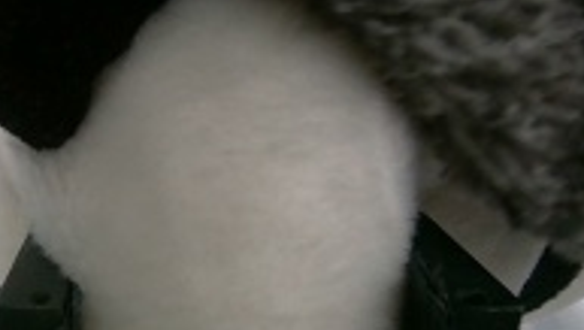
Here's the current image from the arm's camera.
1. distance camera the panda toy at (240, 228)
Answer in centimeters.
7.5 cm
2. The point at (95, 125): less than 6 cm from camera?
no
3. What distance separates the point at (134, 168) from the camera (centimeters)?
7.6 cm
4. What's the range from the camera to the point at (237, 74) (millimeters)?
83 mm
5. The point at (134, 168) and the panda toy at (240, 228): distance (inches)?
0.6 in
